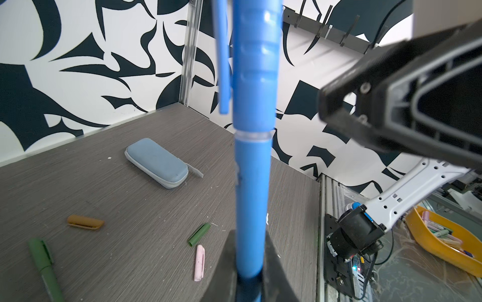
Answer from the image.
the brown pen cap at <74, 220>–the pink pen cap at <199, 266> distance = 25cm
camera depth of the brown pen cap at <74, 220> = 32cm
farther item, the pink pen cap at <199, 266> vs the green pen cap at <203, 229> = the green pen cap
